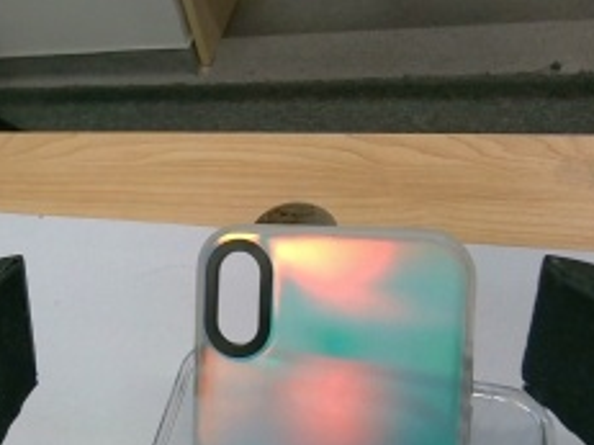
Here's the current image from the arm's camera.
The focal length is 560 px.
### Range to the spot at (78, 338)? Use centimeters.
~25.9 cm

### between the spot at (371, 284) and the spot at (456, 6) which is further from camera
The spot at (456, 6)

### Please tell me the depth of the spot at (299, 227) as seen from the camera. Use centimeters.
~15.1 cm

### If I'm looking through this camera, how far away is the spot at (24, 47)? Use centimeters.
~149.7 cm

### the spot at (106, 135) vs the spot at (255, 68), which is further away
The spot at (255, 68)

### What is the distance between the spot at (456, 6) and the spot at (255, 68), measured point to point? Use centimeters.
~53.6 cm

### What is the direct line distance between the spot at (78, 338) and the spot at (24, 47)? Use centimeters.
~150.5 cm

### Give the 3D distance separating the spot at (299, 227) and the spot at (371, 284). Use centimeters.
~2.4 cm

